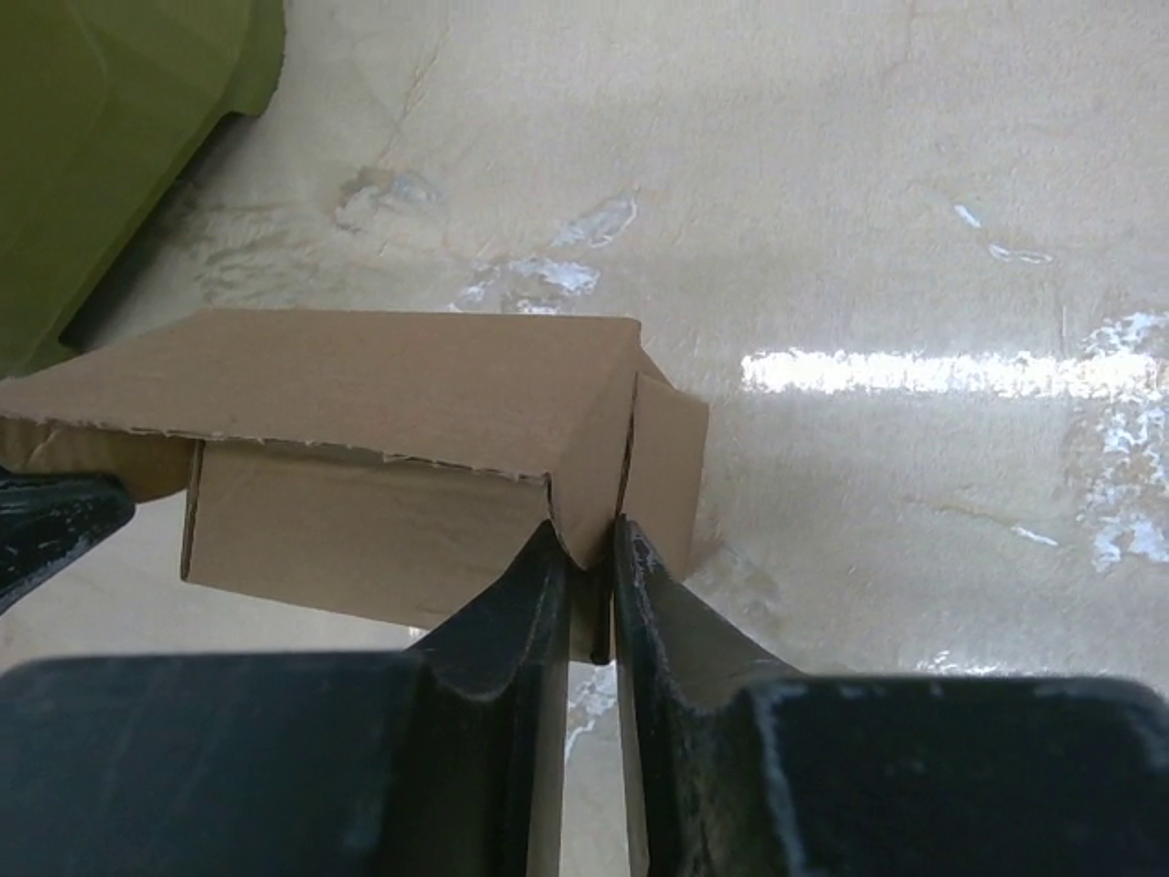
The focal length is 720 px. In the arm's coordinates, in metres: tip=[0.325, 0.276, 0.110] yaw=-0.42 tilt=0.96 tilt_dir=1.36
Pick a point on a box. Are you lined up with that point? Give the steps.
Box: pixel (351, 519)
Going straight down, the gripper lands at: (679, 518)
Gap right in the image ≈ -0.055 m
Gap up in the image ≈ 0.003 m
Image right, in the arm's axes = (cos(yaw), sin(yaw)) = (cos(-0.42), sin(-0.42)) = (0.913, -0.408)
Image up, in the arm's axes = (-sin(yaw), cos(yaw)) = (0.408, 0.913)
Move = gap right × image right + gap up × image up = -0.055 × (0.913, -0.408) + 0.003 × (0.408, 0.913) = (-0.049, 0.025) m
Goal = tip + move = (0.325, 0.276) + (-0.049, 0.025) = (0.276, 0.301) m
Length of the move = √((-0.049)² + 0.025²) = 0.055 m
Lined up (within 0.02 m)? 0.055 ≥ 0.02, so no
